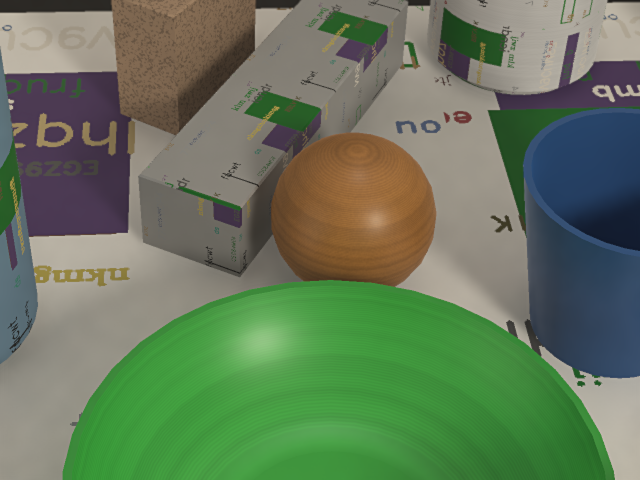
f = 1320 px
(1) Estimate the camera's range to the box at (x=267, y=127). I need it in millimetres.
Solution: Approximately 567mm.
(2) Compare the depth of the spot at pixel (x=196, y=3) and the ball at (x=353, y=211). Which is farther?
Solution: The spot at pixel (x=196, y=3).
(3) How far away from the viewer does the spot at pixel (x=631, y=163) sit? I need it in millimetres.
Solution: Approximately 532mm.
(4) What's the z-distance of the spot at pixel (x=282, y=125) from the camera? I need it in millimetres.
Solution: Approximately 569mm.
